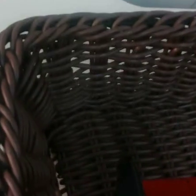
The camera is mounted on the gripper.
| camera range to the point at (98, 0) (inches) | 9.4 |
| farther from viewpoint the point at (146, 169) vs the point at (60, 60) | point at (146, 169) |
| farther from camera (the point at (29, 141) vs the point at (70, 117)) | point at (70, 117) |
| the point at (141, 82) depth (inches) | 7.1 |
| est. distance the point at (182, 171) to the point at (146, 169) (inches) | 1.0 |
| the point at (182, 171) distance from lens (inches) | 7.2 |
